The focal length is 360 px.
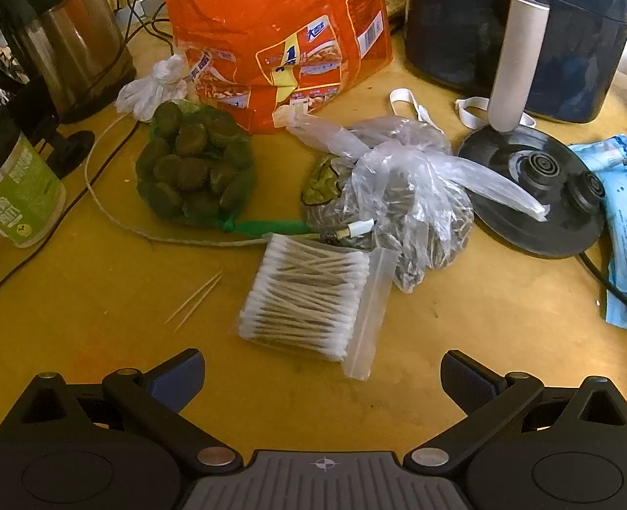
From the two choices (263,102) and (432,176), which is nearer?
(432,176)

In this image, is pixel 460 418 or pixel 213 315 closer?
pixel 460 418

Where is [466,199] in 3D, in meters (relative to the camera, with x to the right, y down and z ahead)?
(0.112, -0.041, 0.248)

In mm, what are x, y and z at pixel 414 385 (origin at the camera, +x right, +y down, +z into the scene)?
(65, 84, 219)

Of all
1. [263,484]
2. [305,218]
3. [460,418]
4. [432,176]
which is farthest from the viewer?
[305,218]

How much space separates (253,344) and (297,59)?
22.9cm

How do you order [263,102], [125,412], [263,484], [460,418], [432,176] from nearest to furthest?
[263,484], [125,412], [460,418], [432,176], [263,102]

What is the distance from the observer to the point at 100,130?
411 mm

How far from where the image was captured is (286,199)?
0.305 m

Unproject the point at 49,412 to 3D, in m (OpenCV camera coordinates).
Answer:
(-0.064, 0.037, 0.065)

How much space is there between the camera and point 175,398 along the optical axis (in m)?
0.101

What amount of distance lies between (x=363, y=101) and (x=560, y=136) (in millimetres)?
224

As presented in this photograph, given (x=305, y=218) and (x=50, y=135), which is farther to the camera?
(x=50, y=135)

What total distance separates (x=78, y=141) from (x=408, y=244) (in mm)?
438

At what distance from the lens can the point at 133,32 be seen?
563mm

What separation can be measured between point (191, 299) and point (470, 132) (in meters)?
0.301

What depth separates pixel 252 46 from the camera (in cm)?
24.3

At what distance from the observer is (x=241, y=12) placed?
0.710 feet

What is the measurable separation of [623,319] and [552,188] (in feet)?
0.408

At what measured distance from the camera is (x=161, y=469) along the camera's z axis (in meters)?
0.047

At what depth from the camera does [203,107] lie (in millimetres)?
333

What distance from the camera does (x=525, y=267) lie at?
0.249 meters
